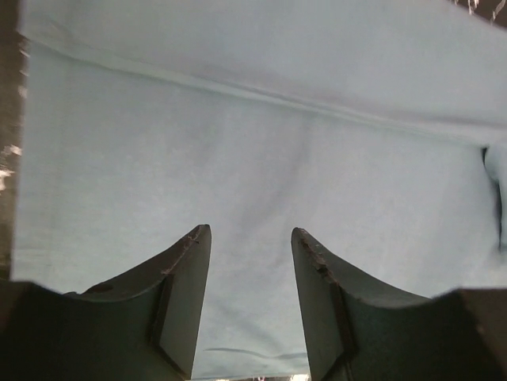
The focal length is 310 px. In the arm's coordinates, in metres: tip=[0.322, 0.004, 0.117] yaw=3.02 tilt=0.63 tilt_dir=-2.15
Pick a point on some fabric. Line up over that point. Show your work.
Fabric: at (341, 121)
Spot straight below the gripper: (211, 179)
Offset right in the picture ≈ 0.111 m
Offset up in the picture ≈ 0.044 m
Picture right, in the arm's axes = (cos(yaw), sin(yaw)) = (cos(3.02), sin(3.02)) = (-0.993, 0.121)
Picture up, in the arm's axes = (-sin(yaw), cos(yaw)) = (-0.121, -0.993)
Move = offset right * picture right + offset up * picture up = 0.111 * (-0.993, 0.121) + 0.044 * (-0.121, -0.993) = (-0.116, -0.030) m
Target = tip + move = (0.322, 0.004) + (-0.116, -0.030) = (0.206, -0.026) m
Distance to move = sqrt((-0.116)^2 + (-0.030)^2) = 0.120 m
Already lined up (within 0.02 m)? 0.120 >= 0.02, so no
